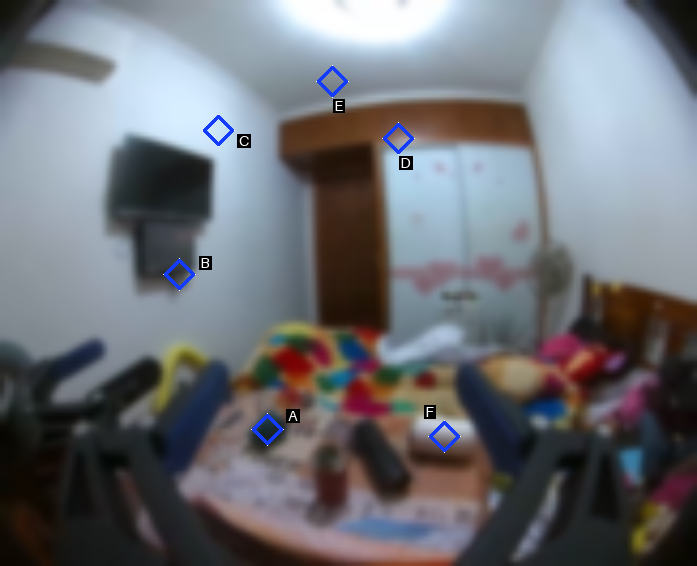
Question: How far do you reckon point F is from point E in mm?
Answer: 2568 mm

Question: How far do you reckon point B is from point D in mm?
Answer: 2137 mm

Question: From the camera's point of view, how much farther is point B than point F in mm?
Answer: 985 mm

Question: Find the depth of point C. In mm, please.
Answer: 1657 mm

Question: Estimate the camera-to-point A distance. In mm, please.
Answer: 551 mm

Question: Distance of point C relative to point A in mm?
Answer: 2040 mm

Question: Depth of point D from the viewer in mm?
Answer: 2179 mm

